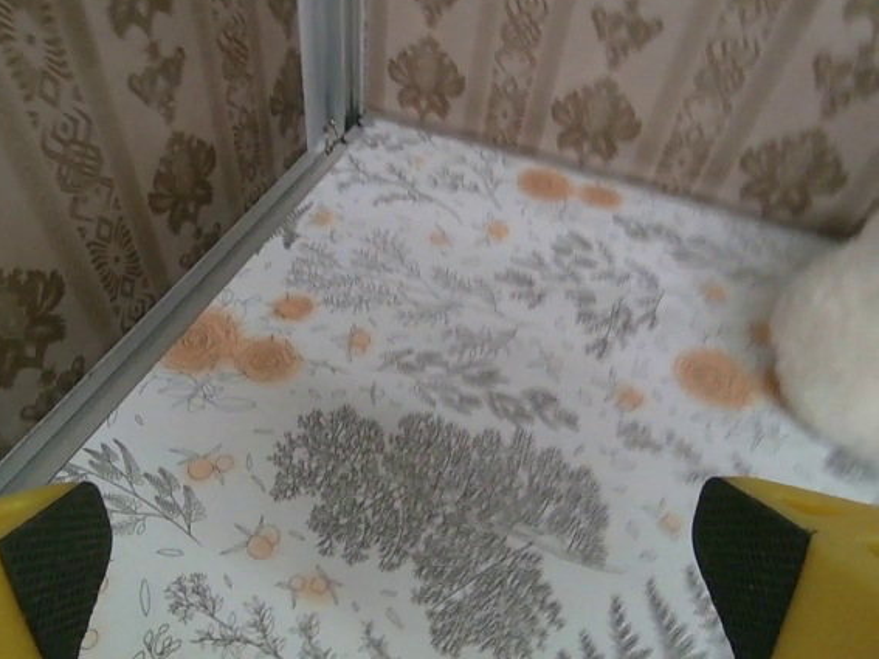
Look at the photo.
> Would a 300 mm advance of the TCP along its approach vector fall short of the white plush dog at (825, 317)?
No.
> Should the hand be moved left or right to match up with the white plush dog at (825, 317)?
Right.
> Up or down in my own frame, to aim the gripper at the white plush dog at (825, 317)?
Down.
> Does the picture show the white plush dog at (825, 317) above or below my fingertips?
Above.
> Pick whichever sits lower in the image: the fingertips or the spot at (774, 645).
The spot at (774, 645).
